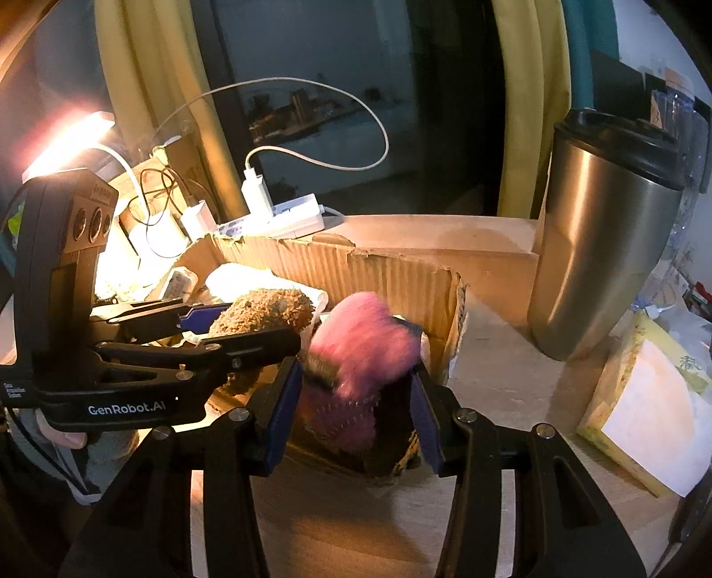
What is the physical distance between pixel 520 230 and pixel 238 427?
0.333 meters

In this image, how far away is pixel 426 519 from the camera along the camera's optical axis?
0.113 metres

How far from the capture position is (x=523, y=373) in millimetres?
165

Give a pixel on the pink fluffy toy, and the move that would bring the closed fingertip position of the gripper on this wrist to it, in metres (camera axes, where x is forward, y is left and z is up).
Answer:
(361, 351), offset (-0.019, -0.003, 0.011)

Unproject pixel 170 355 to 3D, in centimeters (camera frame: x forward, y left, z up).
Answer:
(9.4, 7.6, -2.7)

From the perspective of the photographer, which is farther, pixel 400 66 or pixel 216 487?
pixel 400 66

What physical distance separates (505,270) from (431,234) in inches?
3.83

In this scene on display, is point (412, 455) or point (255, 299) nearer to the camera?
point (412, 455)

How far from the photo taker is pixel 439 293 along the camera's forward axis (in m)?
0.169

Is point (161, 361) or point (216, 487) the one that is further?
point (161, 361)

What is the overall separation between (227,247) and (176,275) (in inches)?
3.11

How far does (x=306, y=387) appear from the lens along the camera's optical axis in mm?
113

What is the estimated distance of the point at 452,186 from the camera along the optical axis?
74.3 centimetres

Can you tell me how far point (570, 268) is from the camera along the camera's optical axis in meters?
0.121

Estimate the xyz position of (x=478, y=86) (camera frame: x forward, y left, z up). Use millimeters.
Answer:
(528, -343, 553)

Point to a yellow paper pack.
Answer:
(650, 405)

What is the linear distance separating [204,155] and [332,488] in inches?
20.93

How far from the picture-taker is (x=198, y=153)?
411 mm

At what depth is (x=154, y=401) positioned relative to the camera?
7.2 centimetres
